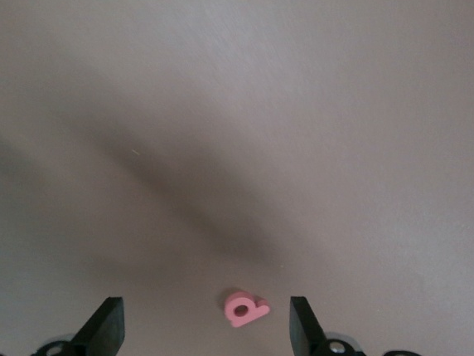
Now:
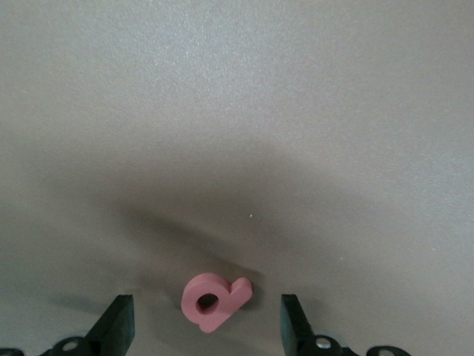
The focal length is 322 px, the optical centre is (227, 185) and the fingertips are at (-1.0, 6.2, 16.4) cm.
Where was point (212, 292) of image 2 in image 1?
[245, 304]
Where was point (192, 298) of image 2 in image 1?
[231, 306]
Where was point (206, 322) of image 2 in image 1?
[237, 320]
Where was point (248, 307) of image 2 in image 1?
[266, 315]
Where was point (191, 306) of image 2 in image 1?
[229, 310]
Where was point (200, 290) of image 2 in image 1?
[238, 302]
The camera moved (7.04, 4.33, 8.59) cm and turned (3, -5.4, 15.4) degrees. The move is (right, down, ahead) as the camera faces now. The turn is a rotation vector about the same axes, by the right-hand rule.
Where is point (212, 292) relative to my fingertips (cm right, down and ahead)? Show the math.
Same point in image 1: (245, 304)
Lens distortion: small
With the camera's turn undone = (245, 304) rotated by (-3, 5.4, -15.4) degrees = (311, 312)
Parallax in x = 311 - 212 = 99 px
Pixels from centre = 311 - 227 = 84 px
Depth = (focal length · move right - pixels from centre · move ahead) / parallax = (322 · 7.04 - 84 · 8.59) / 99 = (2266.88 - 721.56) / 99 = 1545.32 / 99 = 15.6 cm
Right of the camera = (x - centre x) · depth / focal length = (212 - 227) · 15.6 / 322 = -0.7 cm
Down from the camera = (y - centre y) · depth / focal length = (292 - 185) · 15.6 / 322 = 5.2 cm
Offset = (right, down, depth) - fingertips = (-0.7, 5.2, 15.6) - (-1.0, 6.2, 16.4) = (0.3, -1.0, -0.8) cm
Between the fingers? maybe
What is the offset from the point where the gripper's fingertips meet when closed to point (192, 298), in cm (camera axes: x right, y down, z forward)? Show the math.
Same point in image 1: (231, 306)
Lens distortion: small
With the camera's turn undone = (231, 306) rotated by (-3, 5.4, -15.4) degrees = (297, 317)
Parallax in x = 297 - 192 = 105 px
Pixels from centre = 297 - 227 = 70 px
Depth = (focal length · move right - pixels from centre · move ahead) / parallax = (322 · 7.04 - 70 · 8.59) / 105 = (2266.88 - 601.3) / 105 = 1665.58 / 105 = 15.9 cm
Right of the camera = (x - centre x) · depth / focal length = (192 - 227) · 15.9 / 322 = -1.7 cm
Down from the camera = (y - centre y) · depth / focal length = (298 - 185) · 15.9 / 322 = 5.6 cm
Offset = (right, down, depth) - fingertips = (-1.7, 5.6, 15.9) - (-1.0, 6.2, 16.4) = (-0.7, -0.6, -0.5) cm
Between the fingers? yes
